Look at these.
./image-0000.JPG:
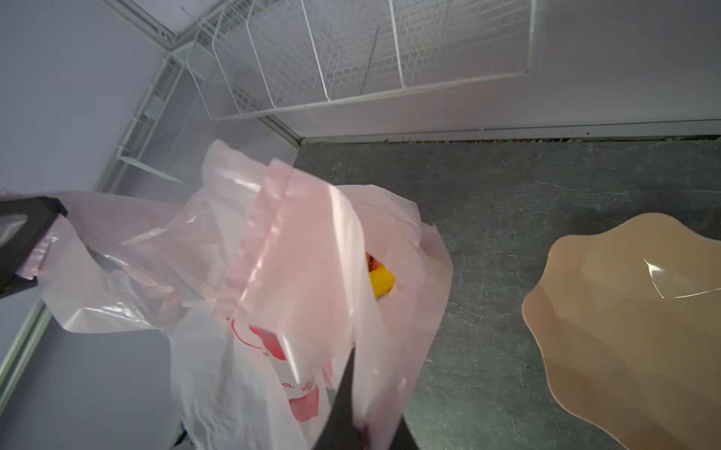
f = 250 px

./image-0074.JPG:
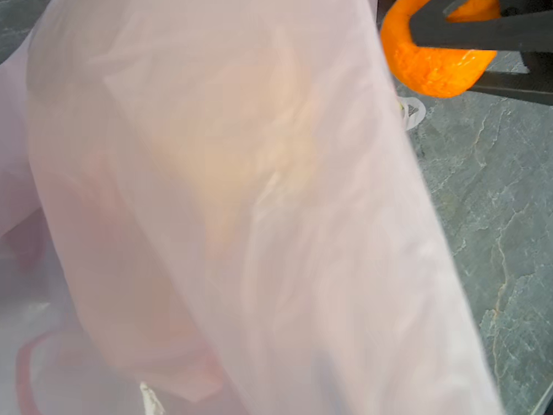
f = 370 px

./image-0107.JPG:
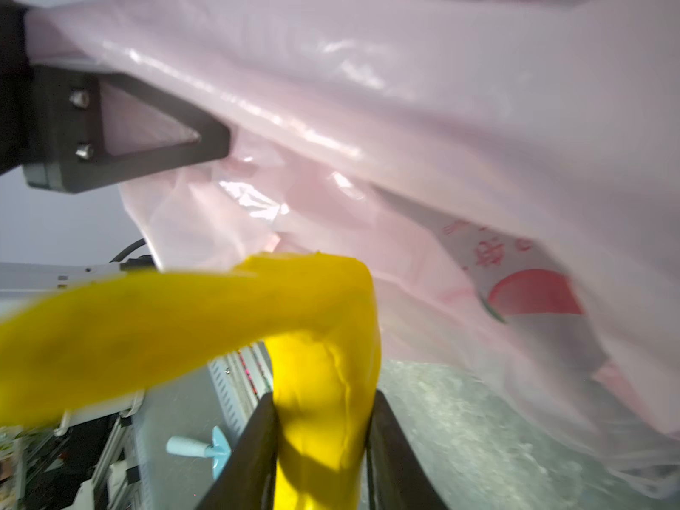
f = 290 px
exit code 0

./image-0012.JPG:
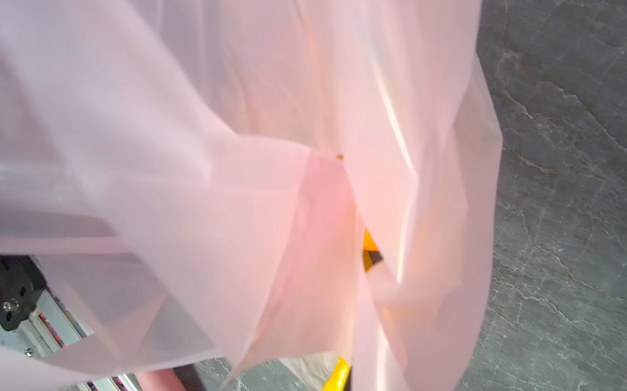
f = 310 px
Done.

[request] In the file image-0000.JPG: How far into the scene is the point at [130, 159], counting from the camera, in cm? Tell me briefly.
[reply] 51.8 cm.
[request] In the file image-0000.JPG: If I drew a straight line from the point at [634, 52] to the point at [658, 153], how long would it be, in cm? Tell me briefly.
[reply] Roughly 14.7 cm in a straight line.
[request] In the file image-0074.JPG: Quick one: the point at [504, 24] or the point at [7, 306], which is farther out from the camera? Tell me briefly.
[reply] the point at [7, 306]
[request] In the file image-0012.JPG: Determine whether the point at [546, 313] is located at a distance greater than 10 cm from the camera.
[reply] yes
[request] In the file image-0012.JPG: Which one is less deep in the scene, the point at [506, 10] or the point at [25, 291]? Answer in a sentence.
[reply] The point at [506, 10] is nearer the lens.
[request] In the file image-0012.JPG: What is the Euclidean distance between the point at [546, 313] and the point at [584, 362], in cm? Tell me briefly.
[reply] Somewhere around 3.5 cm.
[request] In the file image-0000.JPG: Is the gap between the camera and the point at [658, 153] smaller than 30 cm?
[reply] no
